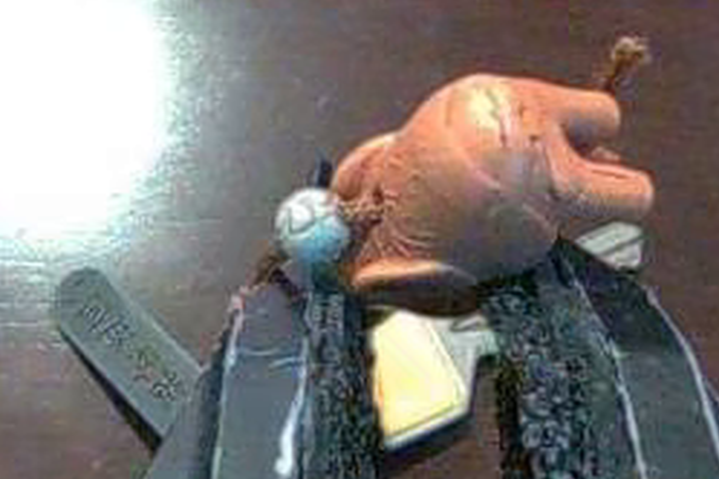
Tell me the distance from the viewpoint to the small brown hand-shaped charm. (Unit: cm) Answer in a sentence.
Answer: I'd estimate 8.5 cm.
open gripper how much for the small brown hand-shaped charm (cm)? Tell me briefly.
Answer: Maybe 1.5 cm.
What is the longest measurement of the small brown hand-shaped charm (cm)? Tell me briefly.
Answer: Probably 2.4 cm.
